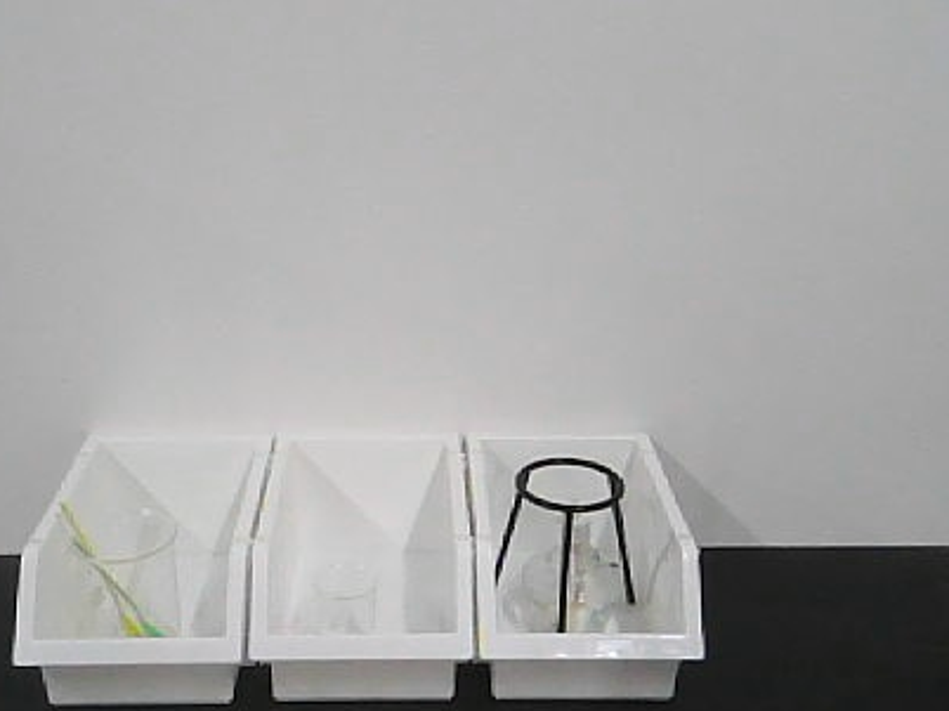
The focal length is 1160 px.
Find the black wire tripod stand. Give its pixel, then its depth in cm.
(570, 483), 98.1 cm
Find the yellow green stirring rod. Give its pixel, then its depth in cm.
(133, 612), 90.3 cm
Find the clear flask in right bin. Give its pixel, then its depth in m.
(574, 584), 0.898 m
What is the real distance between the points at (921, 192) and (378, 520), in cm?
51.0
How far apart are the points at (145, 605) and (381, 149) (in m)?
0.403
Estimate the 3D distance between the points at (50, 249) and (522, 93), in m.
0.385
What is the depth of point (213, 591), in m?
0.962
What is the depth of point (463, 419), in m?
0.976
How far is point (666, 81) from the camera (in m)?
0.869
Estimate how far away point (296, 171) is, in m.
0.890
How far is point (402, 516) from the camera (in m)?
1.002
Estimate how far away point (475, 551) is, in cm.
81.8
